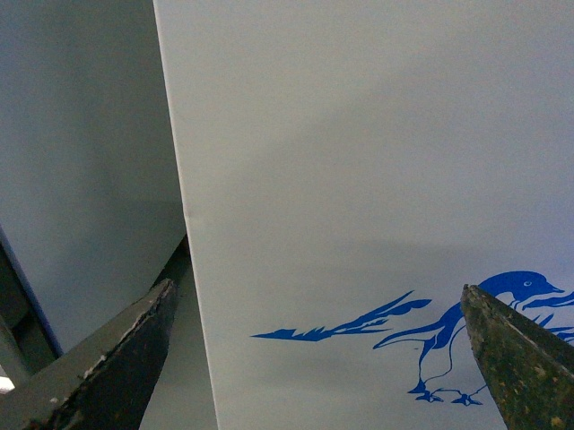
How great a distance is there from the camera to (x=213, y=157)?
181 millimetres

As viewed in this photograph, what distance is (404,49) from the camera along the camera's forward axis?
0.488 feet

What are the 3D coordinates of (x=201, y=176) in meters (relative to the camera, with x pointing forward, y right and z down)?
(0.187, -0.045, -0.023)

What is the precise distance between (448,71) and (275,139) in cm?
8.1

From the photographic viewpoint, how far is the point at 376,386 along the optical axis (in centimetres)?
24.9

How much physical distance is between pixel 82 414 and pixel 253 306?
169mm

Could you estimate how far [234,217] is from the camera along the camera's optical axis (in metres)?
0.198

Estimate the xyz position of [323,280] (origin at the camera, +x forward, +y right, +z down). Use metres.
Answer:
(0.212, 0.022, 0.036)

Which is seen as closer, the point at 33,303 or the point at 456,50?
the point at 456,50

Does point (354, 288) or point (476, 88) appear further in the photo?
point (354, 288)

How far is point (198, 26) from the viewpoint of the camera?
0.494ft

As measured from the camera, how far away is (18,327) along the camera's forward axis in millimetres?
404

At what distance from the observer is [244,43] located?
152mm

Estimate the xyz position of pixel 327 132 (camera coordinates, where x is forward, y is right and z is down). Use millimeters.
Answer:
(169, 19, -42)

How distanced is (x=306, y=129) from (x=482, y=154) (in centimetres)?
8.5

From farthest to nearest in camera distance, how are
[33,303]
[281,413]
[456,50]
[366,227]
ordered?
[33,303]
[281,413]
[366,227]
[456,50]

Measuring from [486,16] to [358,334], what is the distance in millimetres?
181

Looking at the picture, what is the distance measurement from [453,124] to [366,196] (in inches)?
2.05

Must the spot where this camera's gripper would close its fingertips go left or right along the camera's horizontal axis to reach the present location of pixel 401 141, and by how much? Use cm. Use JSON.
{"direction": "right", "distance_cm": 4.5}

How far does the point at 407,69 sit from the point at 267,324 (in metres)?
0.169

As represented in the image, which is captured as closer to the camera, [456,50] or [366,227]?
[456,50]

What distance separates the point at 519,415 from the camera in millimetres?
78

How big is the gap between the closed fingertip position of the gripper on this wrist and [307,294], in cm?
11.9

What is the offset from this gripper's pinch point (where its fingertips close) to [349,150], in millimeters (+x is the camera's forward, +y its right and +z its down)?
(71, 21, -55)

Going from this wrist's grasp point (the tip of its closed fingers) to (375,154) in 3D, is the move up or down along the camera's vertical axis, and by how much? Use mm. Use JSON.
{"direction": "up", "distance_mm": 53}

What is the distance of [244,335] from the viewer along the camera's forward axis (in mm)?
241

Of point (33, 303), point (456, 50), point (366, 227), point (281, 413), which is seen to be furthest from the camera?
point (33, 303)
